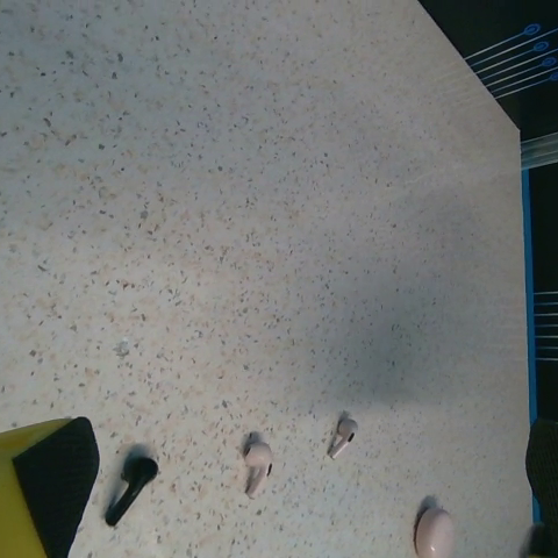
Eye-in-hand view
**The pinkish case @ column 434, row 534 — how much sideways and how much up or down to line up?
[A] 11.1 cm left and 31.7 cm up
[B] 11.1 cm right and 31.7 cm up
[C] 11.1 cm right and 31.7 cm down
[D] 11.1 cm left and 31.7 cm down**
C

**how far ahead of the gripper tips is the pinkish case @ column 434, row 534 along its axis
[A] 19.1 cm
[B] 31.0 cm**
A

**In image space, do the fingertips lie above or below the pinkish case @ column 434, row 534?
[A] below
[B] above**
B

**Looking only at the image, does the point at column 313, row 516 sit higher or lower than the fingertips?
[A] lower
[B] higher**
A

